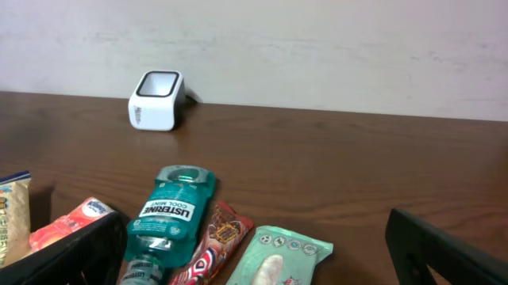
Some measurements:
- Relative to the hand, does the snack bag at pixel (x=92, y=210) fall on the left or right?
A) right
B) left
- B
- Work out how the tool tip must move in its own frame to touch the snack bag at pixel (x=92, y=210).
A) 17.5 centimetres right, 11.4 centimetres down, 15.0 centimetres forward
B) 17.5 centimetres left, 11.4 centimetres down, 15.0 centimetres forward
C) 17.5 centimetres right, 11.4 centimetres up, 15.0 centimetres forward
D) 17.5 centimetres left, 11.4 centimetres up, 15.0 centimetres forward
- B
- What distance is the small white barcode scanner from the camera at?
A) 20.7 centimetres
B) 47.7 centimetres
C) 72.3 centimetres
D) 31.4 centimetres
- B
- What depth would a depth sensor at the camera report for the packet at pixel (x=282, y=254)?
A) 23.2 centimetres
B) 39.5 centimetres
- A
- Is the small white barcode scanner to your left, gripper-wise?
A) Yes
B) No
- A
